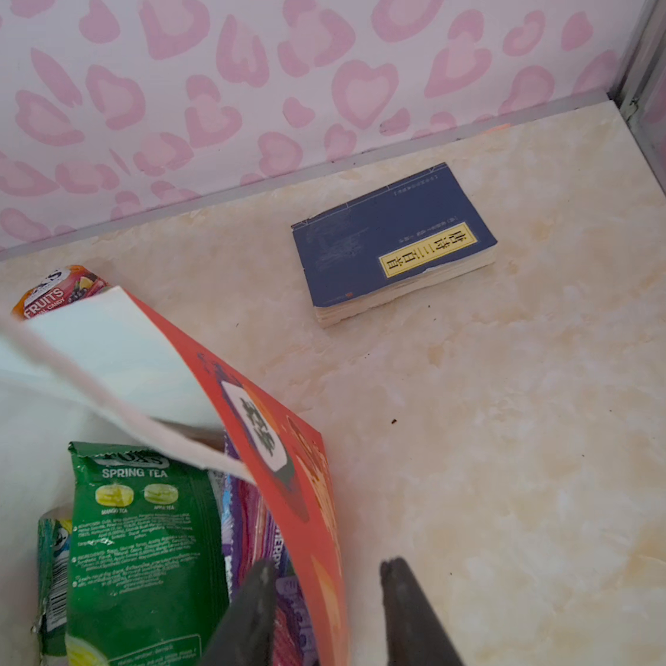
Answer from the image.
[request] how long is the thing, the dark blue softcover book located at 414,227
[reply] It comes to about 18.4 cm.
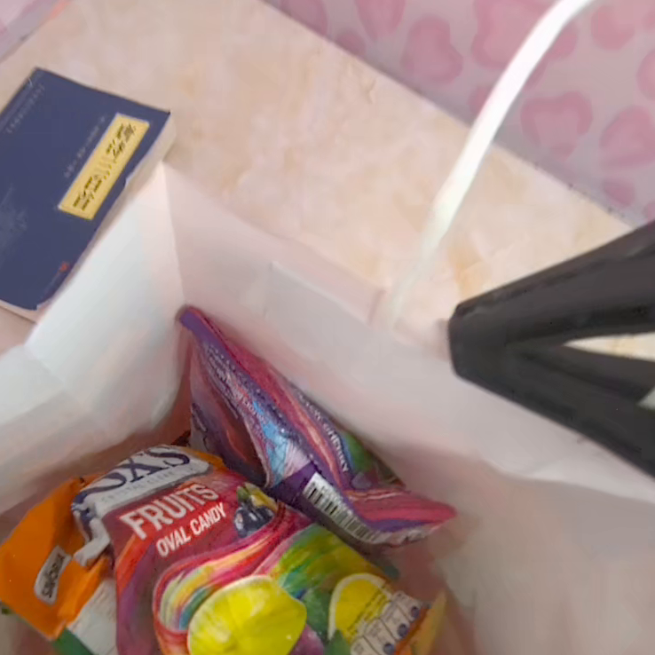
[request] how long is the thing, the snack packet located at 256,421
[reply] It comes to about 10.8 cm.
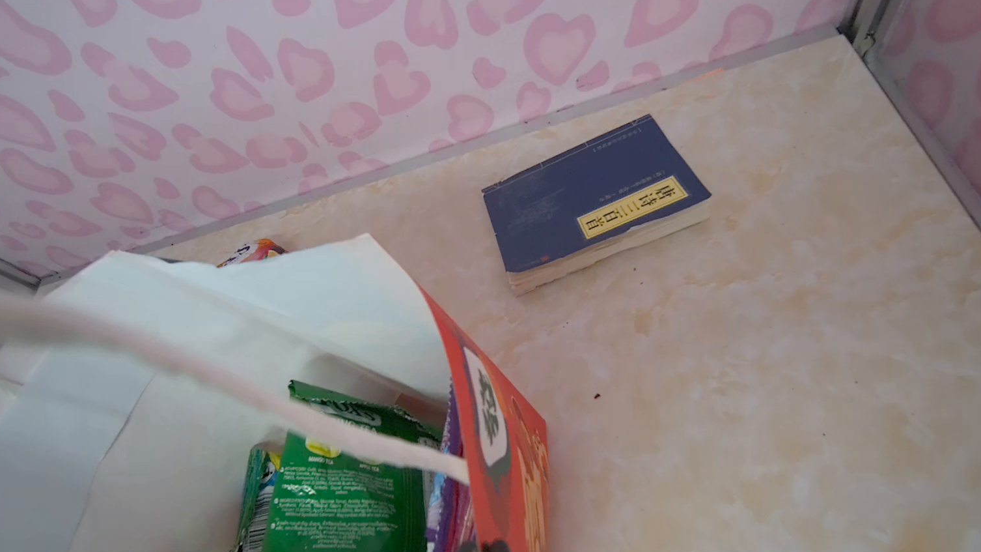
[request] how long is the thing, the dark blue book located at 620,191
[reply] It comes to about 18.5 cm.
